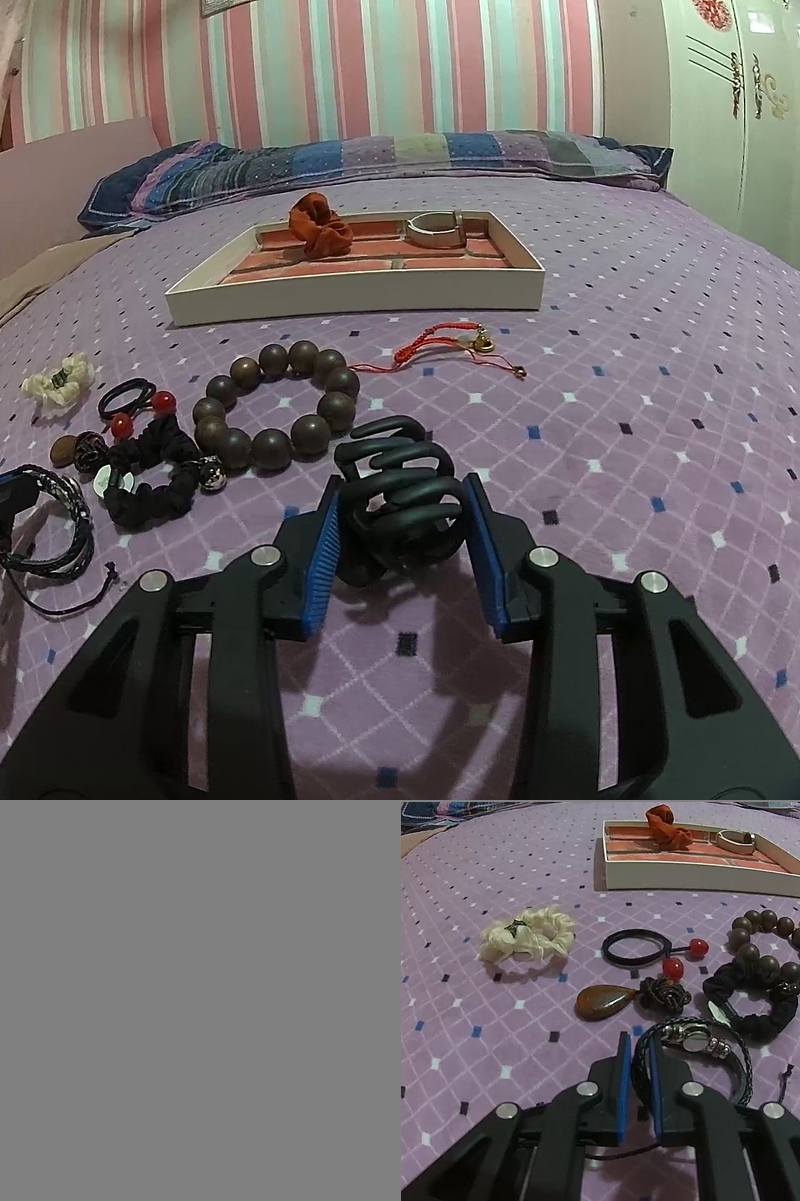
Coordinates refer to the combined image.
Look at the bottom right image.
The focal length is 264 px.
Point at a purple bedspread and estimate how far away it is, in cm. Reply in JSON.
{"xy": [423, 1031], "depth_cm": 13.8}
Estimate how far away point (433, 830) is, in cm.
69.0
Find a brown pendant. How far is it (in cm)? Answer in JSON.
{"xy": [601, 1003], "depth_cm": 16.4}
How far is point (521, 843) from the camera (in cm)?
45.7
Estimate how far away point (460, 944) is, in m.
0.208
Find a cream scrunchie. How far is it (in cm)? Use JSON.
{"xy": [528, 939], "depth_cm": 16.4}
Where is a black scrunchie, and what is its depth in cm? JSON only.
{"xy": [761, 1005], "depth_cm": 17.2}
